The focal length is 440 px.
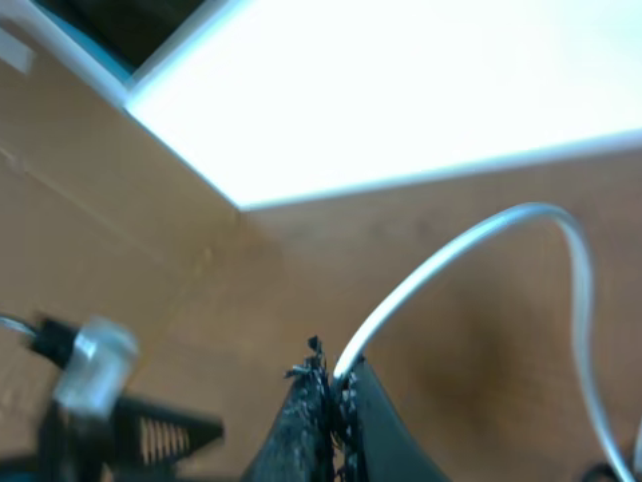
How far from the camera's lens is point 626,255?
0.403 metres

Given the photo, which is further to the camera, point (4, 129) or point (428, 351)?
point (4, 129)

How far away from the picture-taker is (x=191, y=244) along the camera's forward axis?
1028 mm

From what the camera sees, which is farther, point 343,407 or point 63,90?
point 63,90

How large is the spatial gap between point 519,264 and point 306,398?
0.452m

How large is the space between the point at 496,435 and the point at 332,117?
0.496 metres

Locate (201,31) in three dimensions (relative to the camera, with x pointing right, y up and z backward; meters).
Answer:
(-0.187, 0.328, -0.675)

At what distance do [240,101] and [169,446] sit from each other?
1.987 ft

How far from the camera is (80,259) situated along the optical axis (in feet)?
2.856

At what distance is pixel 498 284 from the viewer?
477mm

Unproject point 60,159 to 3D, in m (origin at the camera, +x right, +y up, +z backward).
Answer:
(-0.515, 0.160, -0.853)

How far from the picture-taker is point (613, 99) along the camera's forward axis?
45.8 cm

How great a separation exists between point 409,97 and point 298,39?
172 millimetres

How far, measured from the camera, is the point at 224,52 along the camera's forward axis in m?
0.682

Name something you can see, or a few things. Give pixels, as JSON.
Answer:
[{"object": "white cable", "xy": [454, 248]}]

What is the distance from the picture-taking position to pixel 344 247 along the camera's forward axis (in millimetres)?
713

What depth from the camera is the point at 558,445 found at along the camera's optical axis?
1.147 ft

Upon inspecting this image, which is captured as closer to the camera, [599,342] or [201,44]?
[599,342]
